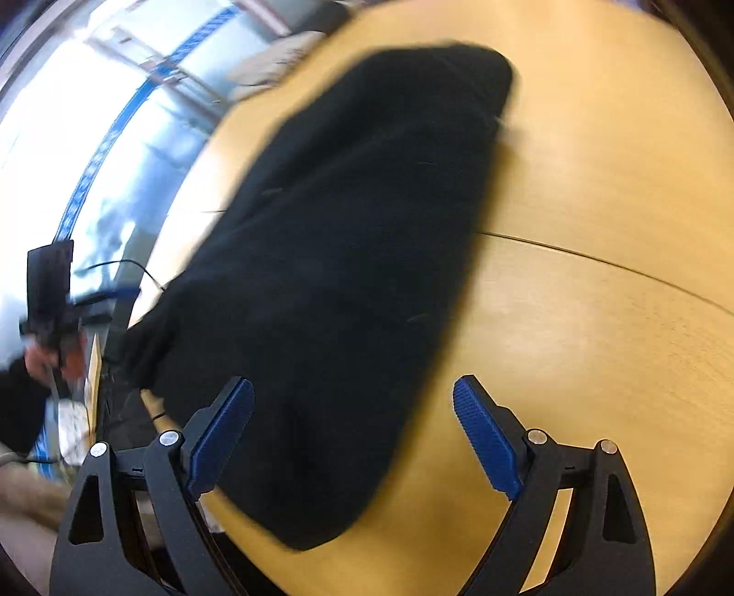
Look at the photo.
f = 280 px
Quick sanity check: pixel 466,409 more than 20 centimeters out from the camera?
No

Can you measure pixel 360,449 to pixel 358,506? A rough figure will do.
5 centimeters or so.

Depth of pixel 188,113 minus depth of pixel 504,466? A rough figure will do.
145 centimeters.

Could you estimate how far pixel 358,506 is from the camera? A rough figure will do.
I'd say 17 centimeters.

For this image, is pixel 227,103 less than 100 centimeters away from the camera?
No

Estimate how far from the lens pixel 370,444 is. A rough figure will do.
Its depth is about 18 centimeters.

